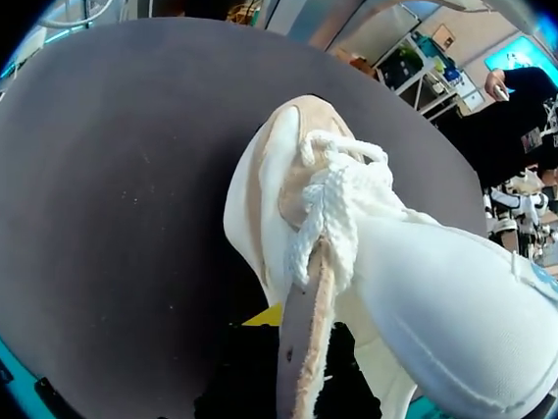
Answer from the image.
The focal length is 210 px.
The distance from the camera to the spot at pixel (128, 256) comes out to 143 millimeters.
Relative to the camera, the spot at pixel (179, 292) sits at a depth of 150 millimeters.
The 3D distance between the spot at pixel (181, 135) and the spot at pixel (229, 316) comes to 179 millimeters.
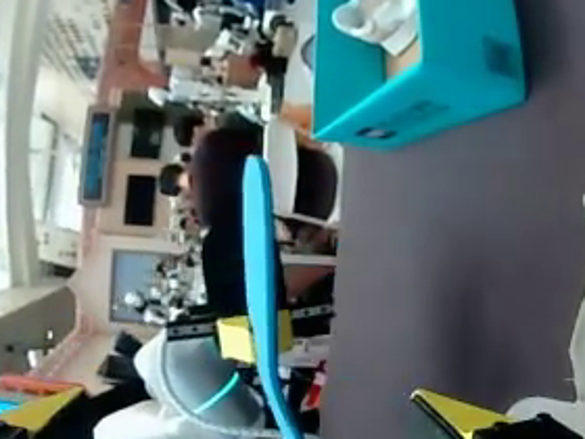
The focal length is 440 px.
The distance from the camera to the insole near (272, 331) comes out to 232 millimeters.
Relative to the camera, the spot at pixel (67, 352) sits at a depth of 6246 millimeters.
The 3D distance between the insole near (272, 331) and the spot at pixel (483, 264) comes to 351 millimeters.
